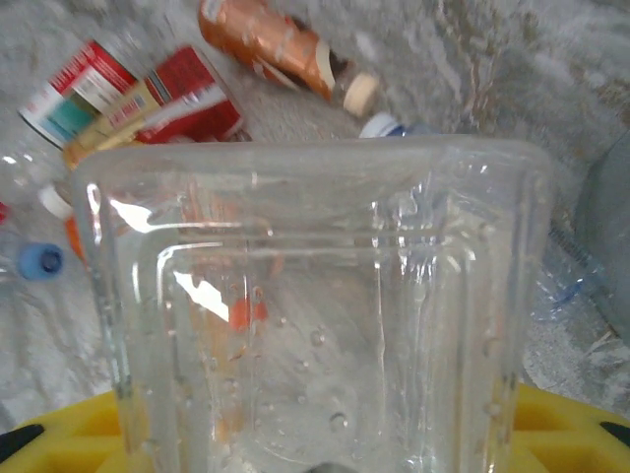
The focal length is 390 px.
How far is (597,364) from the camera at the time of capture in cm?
25.4

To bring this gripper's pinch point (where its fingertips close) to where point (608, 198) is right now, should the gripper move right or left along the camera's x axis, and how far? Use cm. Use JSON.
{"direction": "right", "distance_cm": 17.7}

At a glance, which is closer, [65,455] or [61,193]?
[65,455]

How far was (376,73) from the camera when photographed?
33.9 cm

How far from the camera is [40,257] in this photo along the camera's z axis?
31.2cm

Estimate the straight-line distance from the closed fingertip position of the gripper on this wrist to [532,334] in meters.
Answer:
0.231

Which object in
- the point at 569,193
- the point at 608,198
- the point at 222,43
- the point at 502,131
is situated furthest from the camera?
the point at 222,43

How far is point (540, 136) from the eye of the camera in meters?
0.297

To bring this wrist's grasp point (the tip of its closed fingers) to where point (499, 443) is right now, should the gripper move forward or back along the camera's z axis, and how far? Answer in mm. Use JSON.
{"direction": "back", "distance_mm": 36}

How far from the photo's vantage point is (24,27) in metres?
0.443

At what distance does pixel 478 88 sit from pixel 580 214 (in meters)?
0.128

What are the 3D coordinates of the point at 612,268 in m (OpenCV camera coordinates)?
(0.181, 0.019, 0.233)

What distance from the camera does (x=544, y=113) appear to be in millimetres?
301

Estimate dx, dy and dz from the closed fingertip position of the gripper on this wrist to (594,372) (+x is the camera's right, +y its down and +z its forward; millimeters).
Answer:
(184, 55, 160)

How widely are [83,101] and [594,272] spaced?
0.414 meters

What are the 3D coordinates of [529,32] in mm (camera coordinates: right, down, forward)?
(179, -172, 320)

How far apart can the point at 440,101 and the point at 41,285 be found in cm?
39.4

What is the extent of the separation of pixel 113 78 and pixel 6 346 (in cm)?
26.0

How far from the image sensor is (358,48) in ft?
1.142

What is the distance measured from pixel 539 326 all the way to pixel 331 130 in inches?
8.72

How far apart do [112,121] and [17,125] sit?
19.5 centimetres

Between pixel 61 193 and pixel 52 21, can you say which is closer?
pixel 61 193

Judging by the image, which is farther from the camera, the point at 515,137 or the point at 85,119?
the point at 85,119

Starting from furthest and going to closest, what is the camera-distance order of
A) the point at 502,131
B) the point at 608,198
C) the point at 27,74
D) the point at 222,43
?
1. the point at 27,74
2. the point at 222,43
3. the point at 502,131
4. the point at 608,198

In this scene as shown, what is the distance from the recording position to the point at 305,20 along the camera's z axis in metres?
0.367

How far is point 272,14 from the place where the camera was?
30.7 centimetres

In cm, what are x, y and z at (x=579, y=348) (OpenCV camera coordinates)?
(17.8, 7.6, 25.8)
